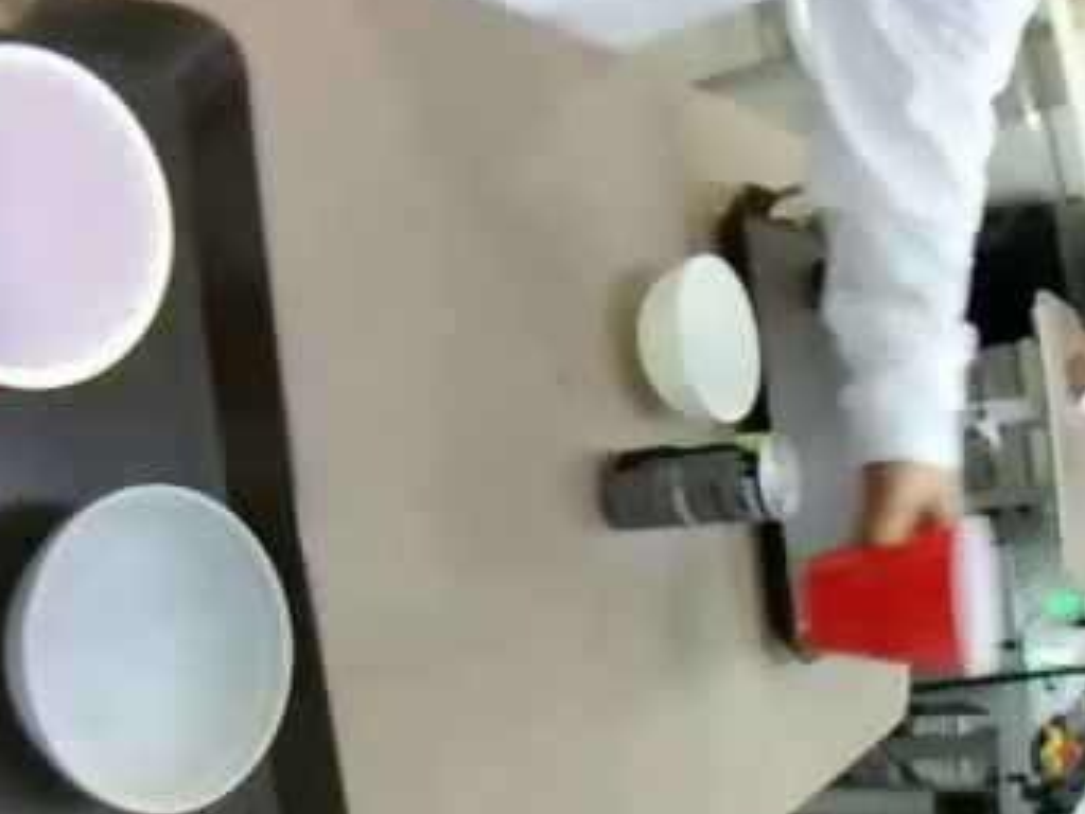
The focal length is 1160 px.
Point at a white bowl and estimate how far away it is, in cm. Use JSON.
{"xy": [698, 332], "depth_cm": 73.6}
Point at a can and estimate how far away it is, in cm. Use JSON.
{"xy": [749, 475], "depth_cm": 65.5}
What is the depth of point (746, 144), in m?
0.95
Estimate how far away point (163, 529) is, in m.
0.40
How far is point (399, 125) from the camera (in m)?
0.57
